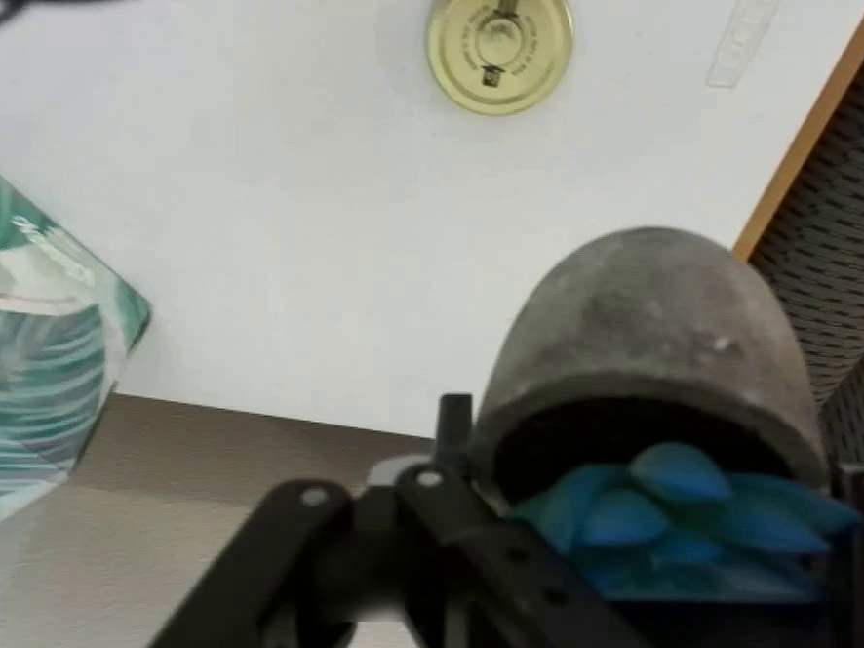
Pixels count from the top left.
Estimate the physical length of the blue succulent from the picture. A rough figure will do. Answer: around 5 centimetres
